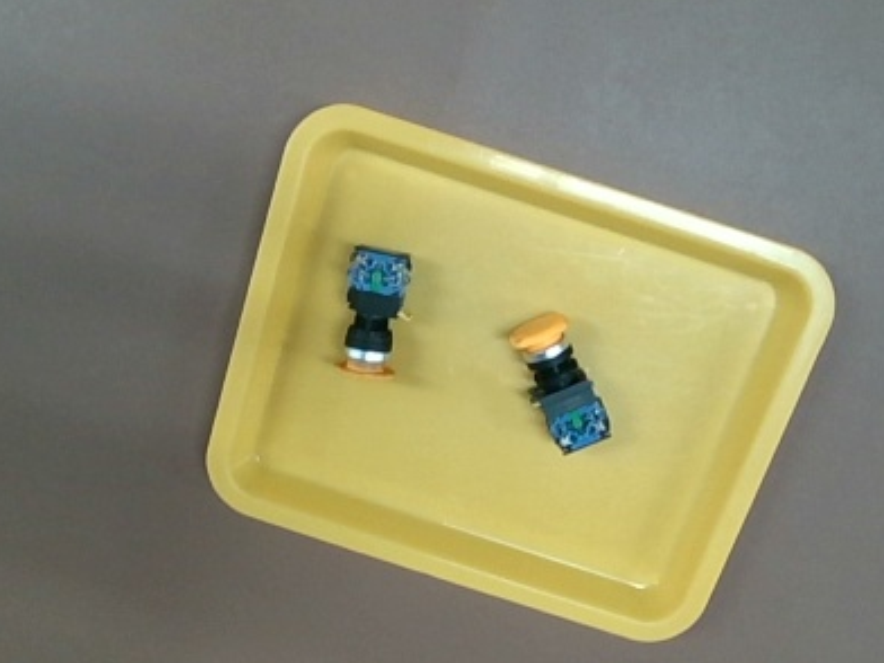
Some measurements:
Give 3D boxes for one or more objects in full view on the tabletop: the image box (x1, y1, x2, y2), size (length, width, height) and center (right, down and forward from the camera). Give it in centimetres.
yellow tray: [207, 106, 834, 640]; [33.0, 26.0, 2.8]; [3.9, 3.3, 53.9] cm

